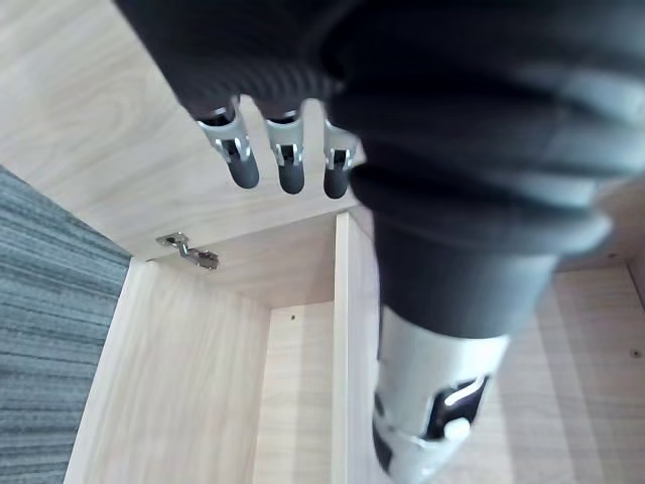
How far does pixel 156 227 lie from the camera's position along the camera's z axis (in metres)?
0.462

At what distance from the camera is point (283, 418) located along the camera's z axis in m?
0.681

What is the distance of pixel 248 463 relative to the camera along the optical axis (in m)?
0.658

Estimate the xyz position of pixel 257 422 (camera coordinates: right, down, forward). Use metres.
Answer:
(-0.169, 0.404, 0.701)

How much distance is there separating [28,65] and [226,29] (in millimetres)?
369

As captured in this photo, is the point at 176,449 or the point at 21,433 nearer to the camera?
the point at 21,433

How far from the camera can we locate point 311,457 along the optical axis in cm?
62.4

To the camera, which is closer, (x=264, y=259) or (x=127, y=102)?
(x=127, y=102)

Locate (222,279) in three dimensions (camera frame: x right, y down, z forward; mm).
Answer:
(-222, 64, 620)

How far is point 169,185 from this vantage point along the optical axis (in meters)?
0.379

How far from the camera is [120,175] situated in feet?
1.249

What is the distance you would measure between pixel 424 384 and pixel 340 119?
0.231ft

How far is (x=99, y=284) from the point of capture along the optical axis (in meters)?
0.528

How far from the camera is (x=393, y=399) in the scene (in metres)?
0.091

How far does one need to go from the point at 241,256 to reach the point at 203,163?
0.204 m

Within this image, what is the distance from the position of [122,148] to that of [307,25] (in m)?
0.381

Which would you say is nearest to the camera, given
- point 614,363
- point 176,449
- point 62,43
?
point 62,43

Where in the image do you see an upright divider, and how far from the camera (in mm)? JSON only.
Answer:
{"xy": [341, 343], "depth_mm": 329}
